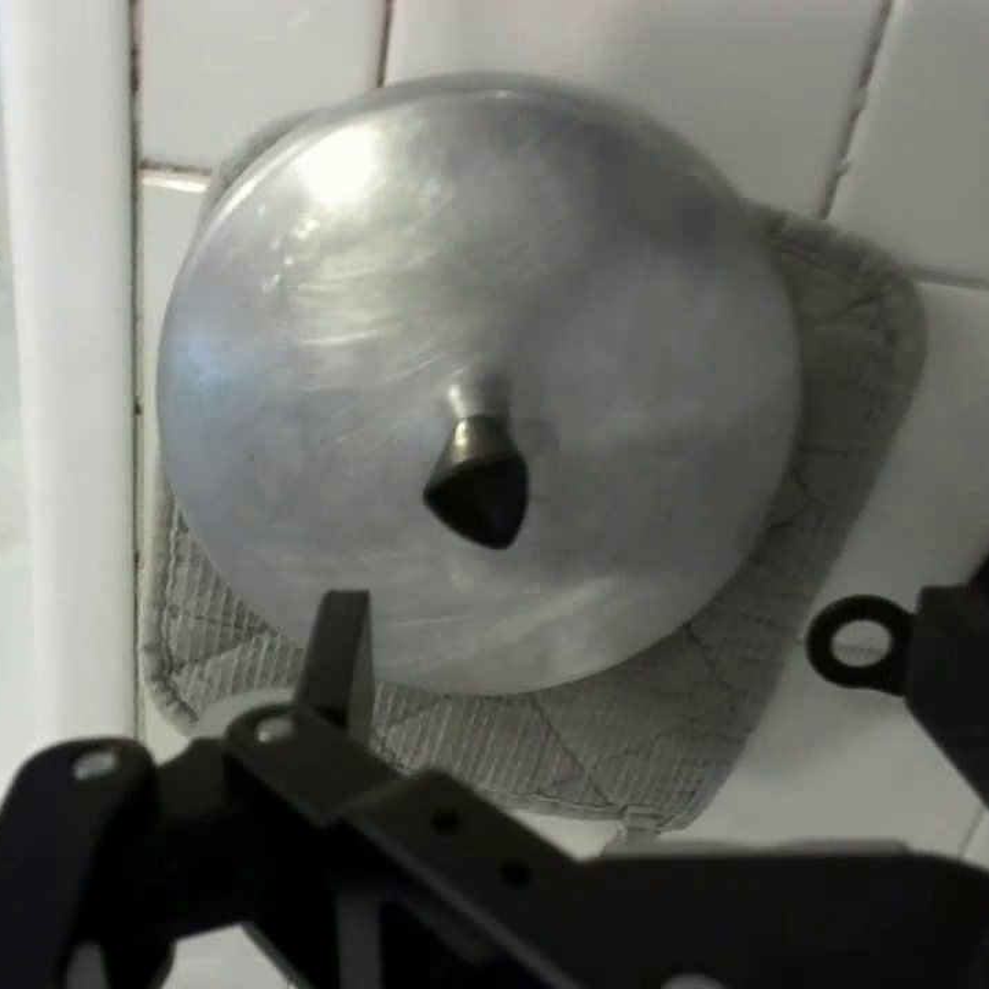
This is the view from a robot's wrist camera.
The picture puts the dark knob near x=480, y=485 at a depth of 20.0 centimetres.
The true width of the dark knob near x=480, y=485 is 2.1 centimetres.
